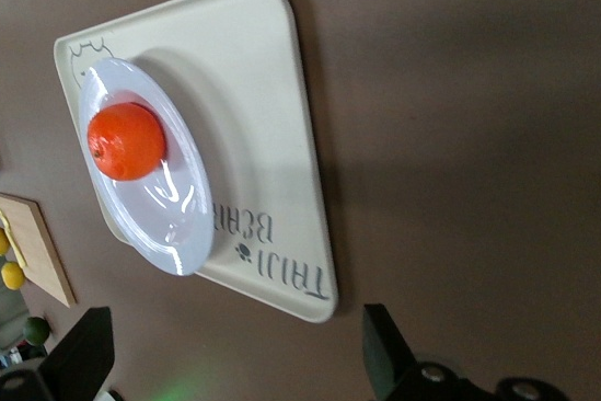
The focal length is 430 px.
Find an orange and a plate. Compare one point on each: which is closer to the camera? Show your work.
Orange: at (124, 133), depth ≈ 37.7 cm
Plate: at (160, 209), depth ≈ 48.1 cm
Comparison: 37.7 < 48.1
Closer: orange
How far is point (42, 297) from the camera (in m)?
1.138
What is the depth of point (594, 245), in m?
0.197
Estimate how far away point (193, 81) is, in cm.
36.1
